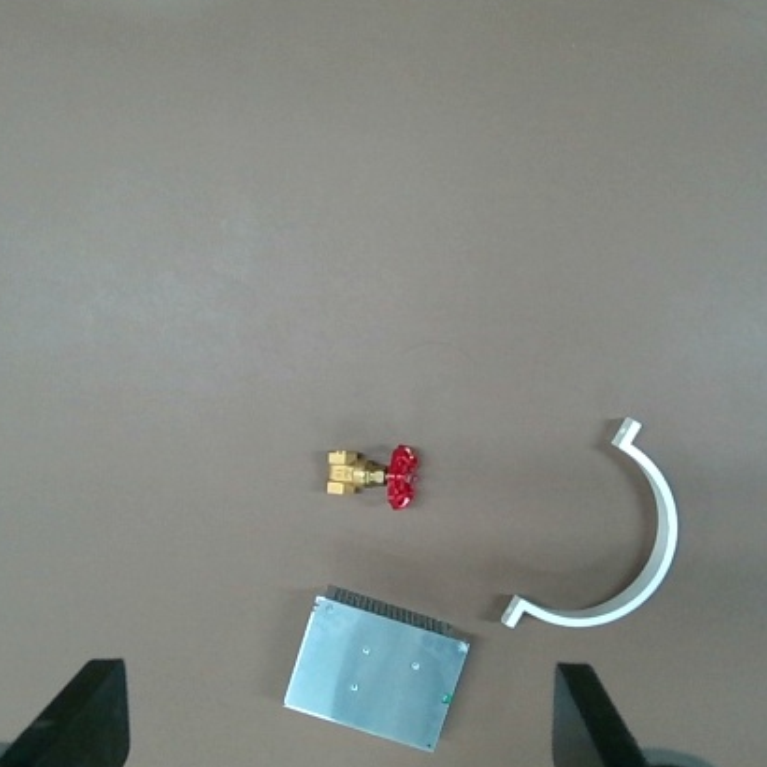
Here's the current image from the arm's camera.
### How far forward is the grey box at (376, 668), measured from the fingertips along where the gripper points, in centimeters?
Approximately 41.0 centimeters.

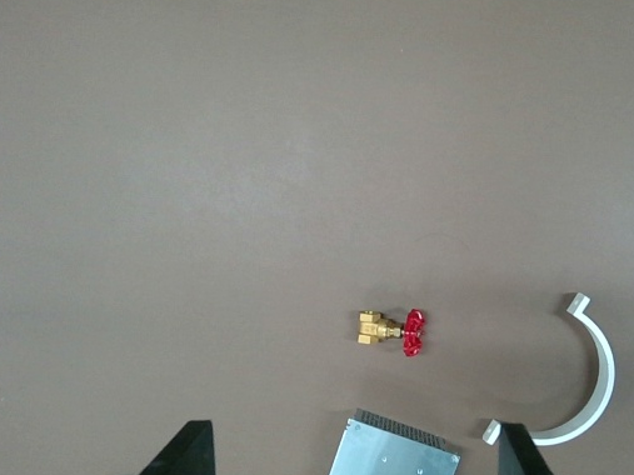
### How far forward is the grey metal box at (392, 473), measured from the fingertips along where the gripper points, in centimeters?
Approximately 35.3 centimeters.

